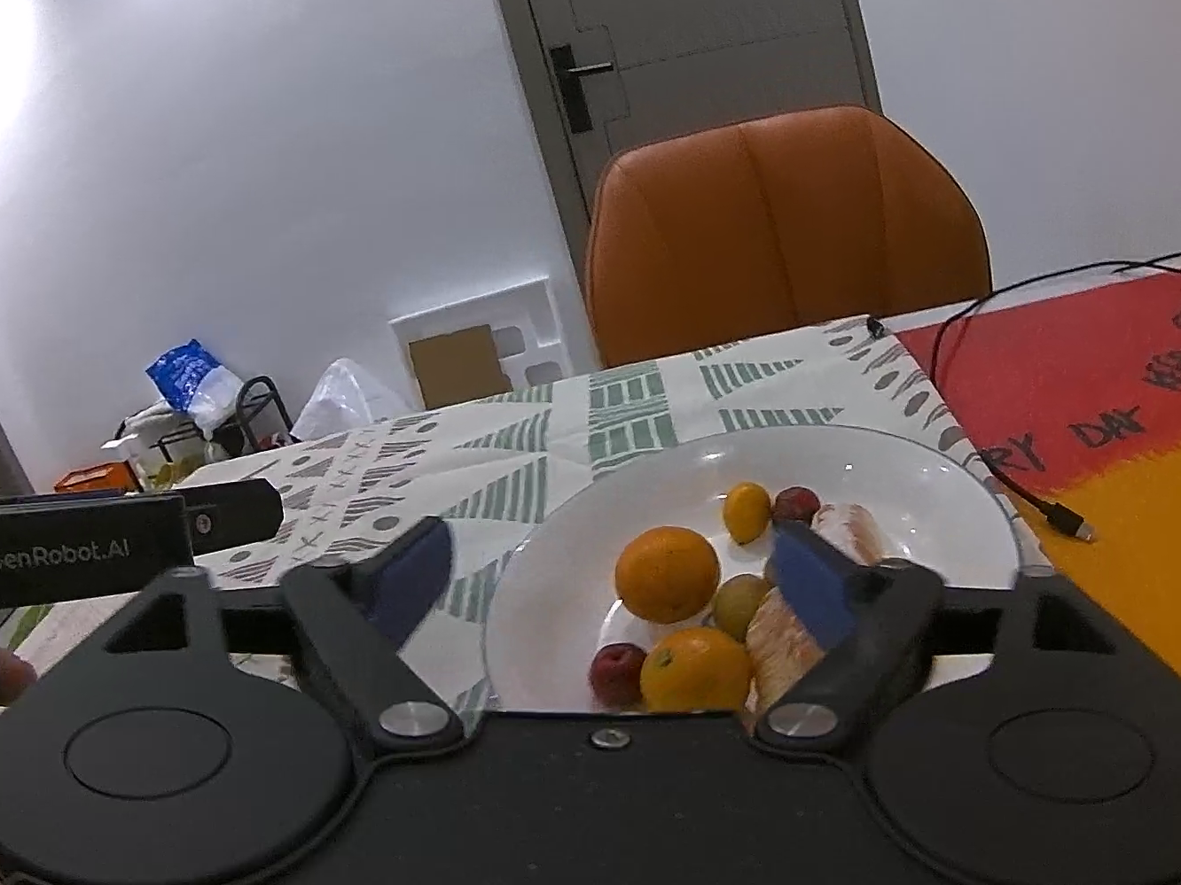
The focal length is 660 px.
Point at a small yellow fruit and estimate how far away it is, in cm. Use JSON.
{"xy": [746, 503], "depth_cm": 29.6}
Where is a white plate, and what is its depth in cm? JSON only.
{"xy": [554, 603], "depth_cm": 26.8}
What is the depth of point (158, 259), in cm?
173.7
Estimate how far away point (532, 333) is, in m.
1.778
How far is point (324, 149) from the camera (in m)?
1.621
